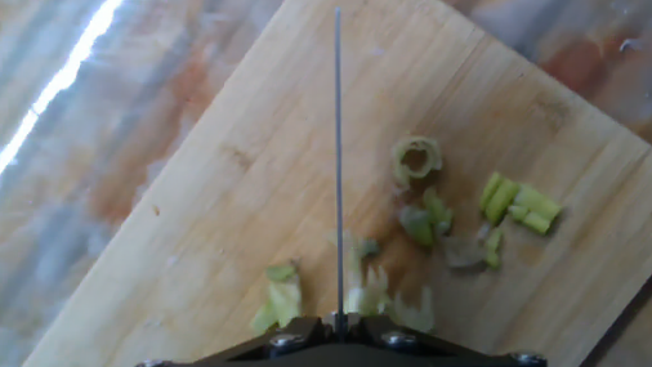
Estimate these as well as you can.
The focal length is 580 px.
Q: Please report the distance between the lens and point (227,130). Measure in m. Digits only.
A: 0.314
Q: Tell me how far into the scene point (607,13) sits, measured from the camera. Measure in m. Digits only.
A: 0.301
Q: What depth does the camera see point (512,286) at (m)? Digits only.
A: 0.294
